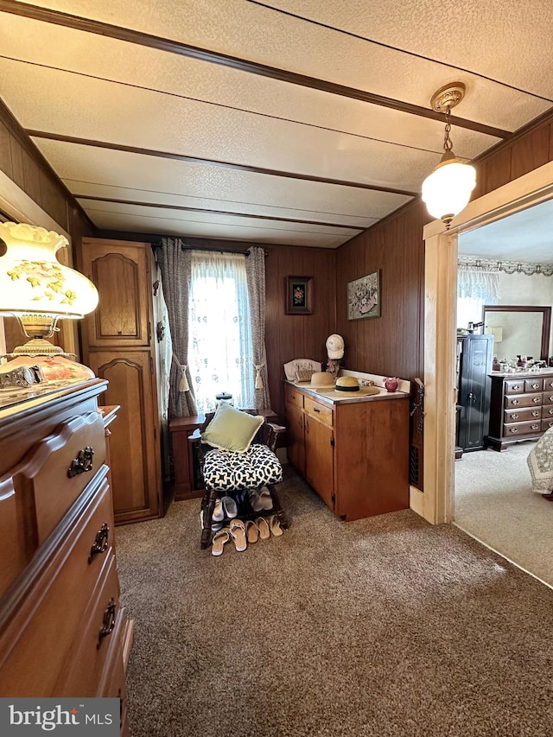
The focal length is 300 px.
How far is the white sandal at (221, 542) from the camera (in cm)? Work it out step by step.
Endpoints: (226, 529), (212, 555)
Actual size ~ 20.0 cm
Size in pixels = sqrt((226 - 212)**2 + (555 - 529)**2) = 30 px
Distance = focal length * actual size / size in pixels = 300 * 20.0 / 30 = 200.0 cm
